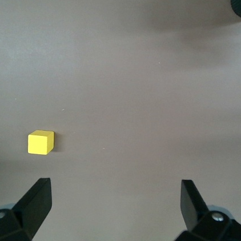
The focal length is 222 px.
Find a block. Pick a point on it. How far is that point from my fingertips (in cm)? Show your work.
Where the fingertips would meet: pixel (118, 185), depth ≈ 16.4 cm
Block: pixel (40, 142), depth ≈ 55.2 cm
Forward = object depth − fingertip depth = 55.2 − 16.4 = 38.8 cm
Right of the fingertips ≈ -22.0 cm
Down from the fingertips ≈ 3.5 cm
Distance = √(forward² + right² + down²) = √(38.8² + (-22.0)² + 3.5²) = 44.7 cm
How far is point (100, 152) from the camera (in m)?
0.612
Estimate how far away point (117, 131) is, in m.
0.602
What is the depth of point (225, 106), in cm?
58.5
